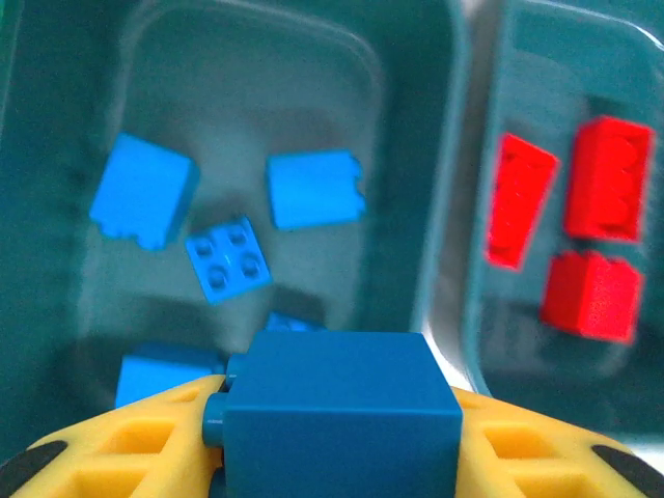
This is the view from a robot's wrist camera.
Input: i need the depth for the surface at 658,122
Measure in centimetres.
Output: I'd say 24.8 cm.
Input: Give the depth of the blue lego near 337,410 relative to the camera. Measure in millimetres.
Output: It's roughly 64 mm from the lens.
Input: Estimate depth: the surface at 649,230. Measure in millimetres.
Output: I'd say 248 mm.
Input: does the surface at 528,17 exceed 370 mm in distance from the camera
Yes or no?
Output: no
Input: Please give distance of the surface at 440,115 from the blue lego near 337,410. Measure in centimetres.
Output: Roughly 13.9 cm.
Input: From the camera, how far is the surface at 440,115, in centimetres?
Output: Roughly 16.8 cm.
